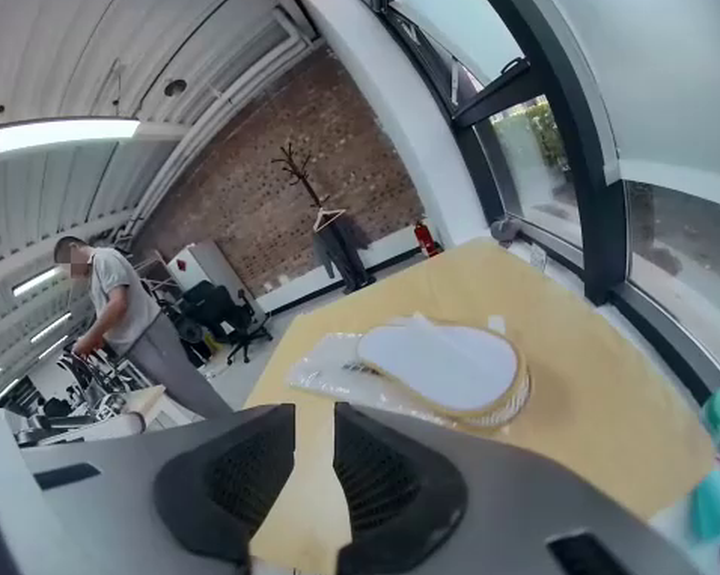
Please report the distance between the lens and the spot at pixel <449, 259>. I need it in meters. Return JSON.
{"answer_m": 0.550}

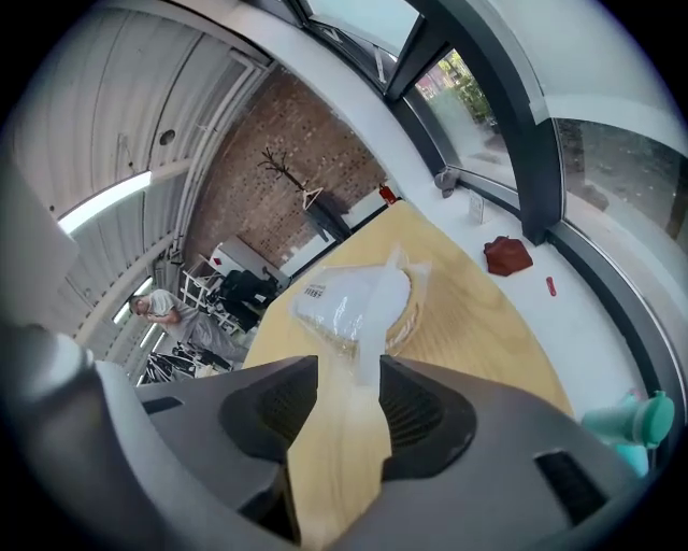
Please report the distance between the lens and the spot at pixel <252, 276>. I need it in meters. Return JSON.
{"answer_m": 2.035}

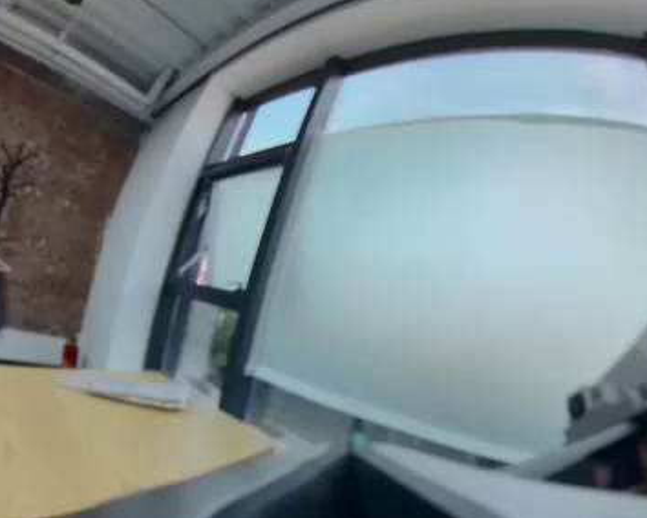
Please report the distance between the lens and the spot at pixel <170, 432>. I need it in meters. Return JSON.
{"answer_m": 0.498}

